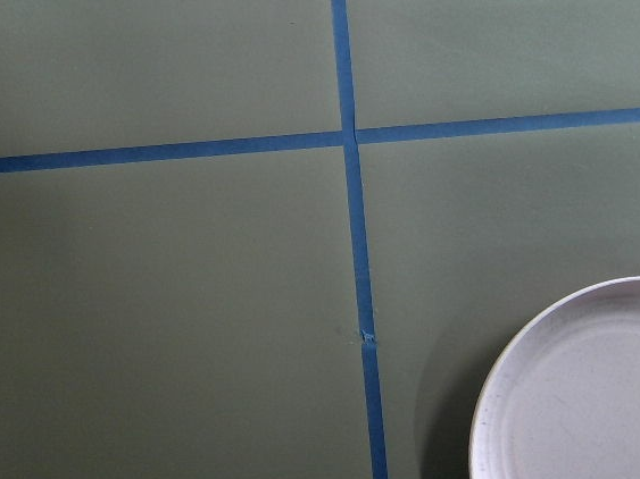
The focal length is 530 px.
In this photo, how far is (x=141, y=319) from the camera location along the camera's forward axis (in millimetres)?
342

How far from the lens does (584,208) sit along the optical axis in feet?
1.201

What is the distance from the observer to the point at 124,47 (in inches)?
13.48

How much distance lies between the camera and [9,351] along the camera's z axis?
33.5 cm

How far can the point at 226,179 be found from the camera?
347mm

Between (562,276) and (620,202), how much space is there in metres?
0.065

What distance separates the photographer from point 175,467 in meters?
0.343

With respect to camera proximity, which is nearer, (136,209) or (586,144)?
(136,209)

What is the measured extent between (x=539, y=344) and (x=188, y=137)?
0.881ft

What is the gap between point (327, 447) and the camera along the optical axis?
0.351 meters

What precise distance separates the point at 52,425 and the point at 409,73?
12.97 inches

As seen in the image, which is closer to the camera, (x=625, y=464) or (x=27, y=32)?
(x=27, y=32)

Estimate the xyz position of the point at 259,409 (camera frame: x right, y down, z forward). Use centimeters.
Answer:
(-4.0, 11.2, 34.8)

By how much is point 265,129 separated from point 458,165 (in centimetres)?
13.2

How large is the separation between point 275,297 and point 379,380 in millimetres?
89

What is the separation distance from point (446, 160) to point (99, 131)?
0.230m

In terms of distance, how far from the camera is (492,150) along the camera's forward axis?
36.0cm

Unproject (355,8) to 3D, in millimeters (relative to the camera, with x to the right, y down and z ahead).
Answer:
(23, -155, 354)

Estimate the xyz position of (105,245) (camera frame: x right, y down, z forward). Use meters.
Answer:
(-0.140, 0.004, 0.340)

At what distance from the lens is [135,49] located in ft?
1.125
